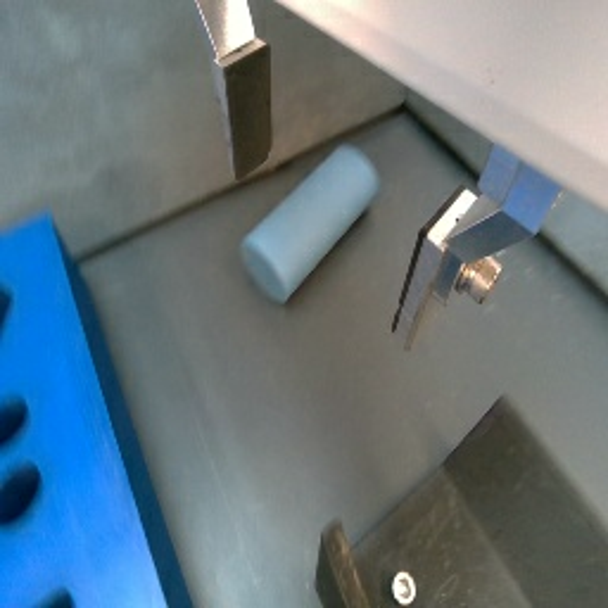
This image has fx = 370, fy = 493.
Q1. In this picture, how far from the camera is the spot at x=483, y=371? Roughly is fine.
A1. 9 in

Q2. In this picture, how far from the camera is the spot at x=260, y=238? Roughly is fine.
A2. 9 in

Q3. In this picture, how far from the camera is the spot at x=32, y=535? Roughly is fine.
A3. 5 in

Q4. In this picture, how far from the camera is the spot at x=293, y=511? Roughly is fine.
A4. 7 in

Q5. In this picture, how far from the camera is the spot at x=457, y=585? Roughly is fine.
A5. 6 in

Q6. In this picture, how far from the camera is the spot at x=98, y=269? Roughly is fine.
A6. 10 in

